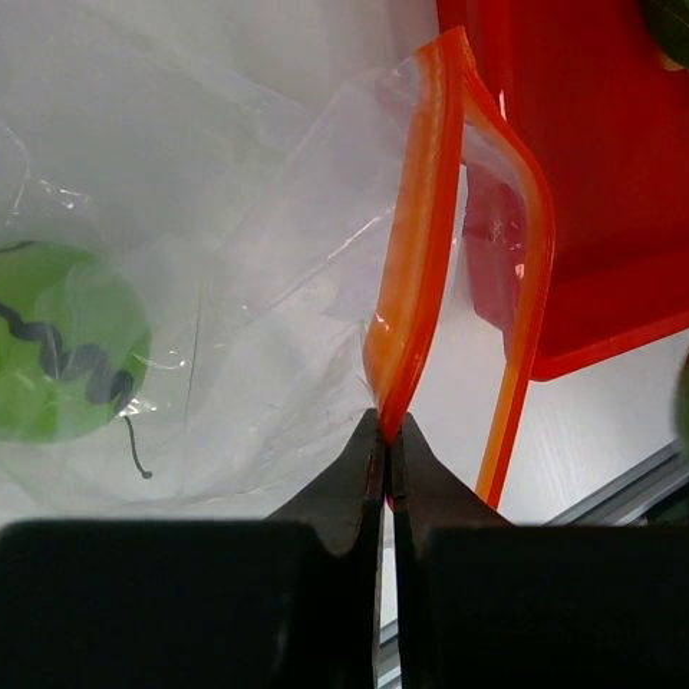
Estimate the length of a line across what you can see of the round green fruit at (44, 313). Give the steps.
Physical span ≈ 9.8 cm
Edge pixels: (44, 241), (44, 442)
Span in pixels = 442 − 241 = 201 px
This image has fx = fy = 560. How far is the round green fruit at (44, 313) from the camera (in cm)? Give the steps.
Depth = focal length × physical span ÷ span in pixels = 560 × 9.8 ÷ 201 = 27.3 cm
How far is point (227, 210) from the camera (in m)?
0.282
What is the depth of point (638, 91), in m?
0.348
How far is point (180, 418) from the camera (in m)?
0.308
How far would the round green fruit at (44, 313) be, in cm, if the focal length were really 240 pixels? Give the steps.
Depth = focal length × physical span ÷ span in pixels = 240 × 9.8 ÷ 201 = 11.7 cm
